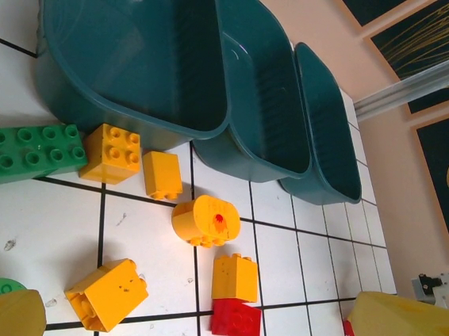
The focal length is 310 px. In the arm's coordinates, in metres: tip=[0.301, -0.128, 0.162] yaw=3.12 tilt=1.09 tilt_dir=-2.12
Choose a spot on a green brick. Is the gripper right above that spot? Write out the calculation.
Green brick: at (28, 153)
Spot straight below the gripper: (28, 315)
Gap right in the image ≈ -0.027 m
Gap up in the image ≈ 0.095 m
Image right, in the arm's axes = (cos(yaw), sin(yaw)) = (cos(3.12), sin(3.12)) = (-1.000, 0.022)
Image up, in the arm's axes = (-sin(yaw), cos(yaw)) = (-0.022, -1.000)
Move = gap right · image right + gap up · image up = -0.027 · (-1.000, 0.022) + 0.095 · (-0.022, -1.000) = (0.025, -0.096) m
New position = tip + move = (0.301, -0.128) + (0.025, -0.096) = (0.326, -0.224) m
Distance to move = √(0.025² + (-0.096)²) = 0.099 m
Lined up (within 0.02 m)? 0.099 ≥ 0.02, so no
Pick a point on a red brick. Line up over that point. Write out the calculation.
Red brick: at (236, 321)
Spot straight below the gripper: (28, 315)
Gap right in the image ≈ 0.173 m
Gap up in the image ≈ -0.001 m
Image right, in the arm's axes = (cos(yaw), sin(yaw)) = (cos(3.12), sin(3.12)) = (-1.000, 0.022)
Image up, in the arm's axes = (-sin(yaw), cos(yaw)) = (-0.022, -1.000)
Move = gap right · image right + gap up · image up = 0.173 · (-1.000, 0.022) + (-0.001) · (-0.022, -1.000) = (-0.173, 0.005) m
New position = tip + move = (0.301, -0.128) + (-0.173, 0.005) = (0.128, -0.123) m
Distance to move = √((-0.173)² + 0.005²) = 0.173 m
Lined up before moving (within 0.02 m)? 0.173 ≥ 0.02, so no
